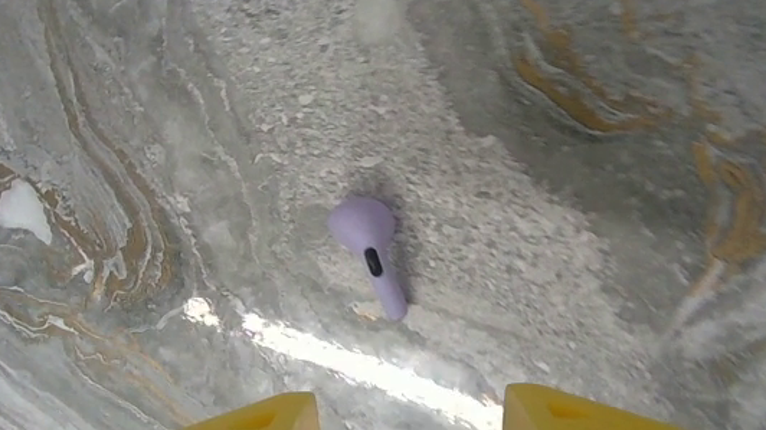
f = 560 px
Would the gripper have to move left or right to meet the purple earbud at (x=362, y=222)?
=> Left.
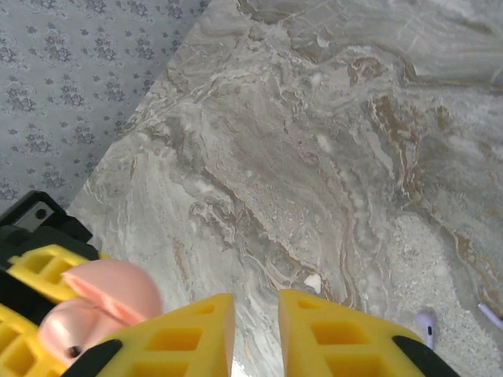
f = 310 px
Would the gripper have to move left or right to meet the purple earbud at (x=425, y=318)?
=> Right.
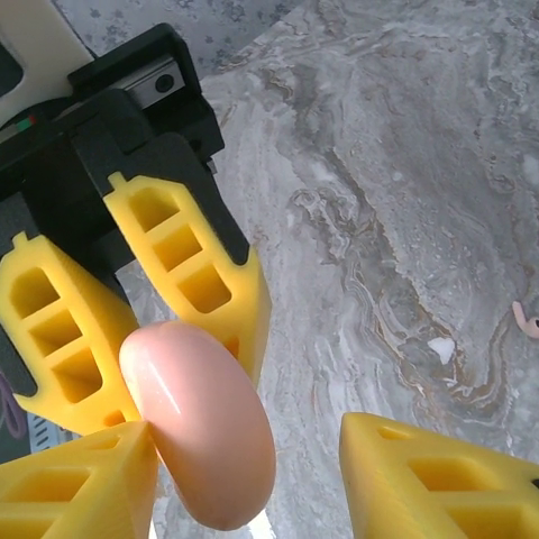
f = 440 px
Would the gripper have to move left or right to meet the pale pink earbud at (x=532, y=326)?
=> Right.
